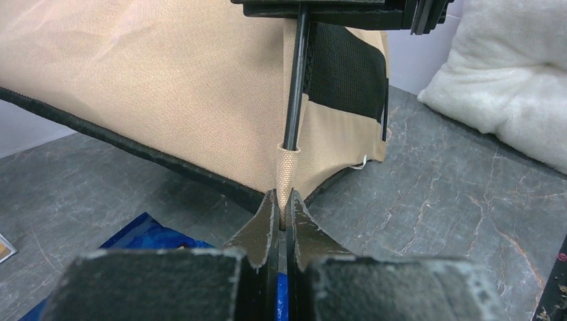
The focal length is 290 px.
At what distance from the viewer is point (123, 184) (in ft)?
1.47

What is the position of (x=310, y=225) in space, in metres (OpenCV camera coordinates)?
(0.007, 0.021, 0.096)

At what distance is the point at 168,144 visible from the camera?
0.607 ft

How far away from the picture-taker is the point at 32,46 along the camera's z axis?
0.773 feet

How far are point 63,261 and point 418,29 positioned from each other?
43.7cm

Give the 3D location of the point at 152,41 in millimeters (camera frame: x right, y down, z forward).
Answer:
(-97, -85, 205)

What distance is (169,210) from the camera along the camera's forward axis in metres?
0.41

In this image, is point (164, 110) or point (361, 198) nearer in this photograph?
point (164, 110)

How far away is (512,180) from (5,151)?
0.86 metres

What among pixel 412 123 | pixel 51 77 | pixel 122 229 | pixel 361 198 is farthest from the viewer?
pixel 412 123

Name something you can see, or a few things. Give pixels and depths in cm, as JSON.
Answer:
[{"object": "black pole", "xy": [296, 80], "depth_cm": 13.5}, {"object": "tan sleeve", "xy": [286, 170], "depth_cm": 13.3}]

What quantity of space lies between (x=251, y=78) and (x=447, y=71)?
54.3 cm

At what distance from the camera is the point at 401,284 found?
0.03m

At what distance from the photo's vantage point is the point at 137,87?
0.20 meters

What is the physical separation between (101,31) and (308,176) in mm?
198

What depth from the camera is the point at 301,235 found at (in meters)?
0.09

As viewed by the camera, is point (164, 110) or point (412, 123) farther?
point (412, 123)

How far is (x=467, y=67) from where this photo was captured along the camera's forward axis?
539mm
